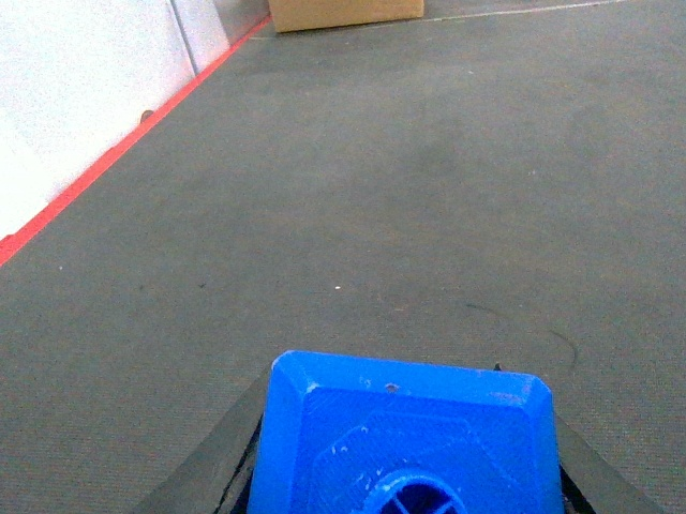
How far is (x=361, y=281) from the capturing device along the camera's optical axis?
42.1 centimetres

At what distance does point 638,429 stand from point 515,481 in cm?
28.0

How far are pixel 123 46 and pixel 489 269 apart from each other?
32.76 inches

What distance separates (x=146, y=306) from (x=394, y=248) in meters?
0.260

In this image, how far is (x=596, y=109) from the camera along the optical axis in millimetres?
652

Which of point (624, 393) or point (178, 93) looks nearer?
point (624, 393)

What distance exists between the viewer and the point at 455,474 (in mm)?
63

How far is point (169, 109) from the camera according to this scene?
2.995 ft

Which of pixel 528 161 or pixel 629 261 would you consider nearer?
pixel 629 261

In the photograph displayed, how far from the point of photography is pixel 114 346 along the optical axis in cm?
39.8

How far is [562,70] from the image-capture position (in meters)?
0.801

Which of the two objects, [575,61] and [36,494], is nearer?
[36,494]

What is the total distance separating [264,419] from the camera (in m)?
0.070

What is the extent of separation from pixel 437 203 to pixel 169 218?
343 mm

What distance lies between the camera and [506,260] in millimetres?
418

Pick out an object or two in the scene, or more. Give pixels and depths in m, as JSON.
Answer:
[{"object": "blue block", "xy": [407, 428], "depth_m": 0.066}]

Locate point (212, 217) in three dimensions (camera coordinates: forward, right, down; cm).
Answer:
(55.2, -17.8, -6.3)

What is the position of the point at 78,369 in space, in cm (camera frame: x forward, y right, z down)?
(38.2, -24.2, 9.2)
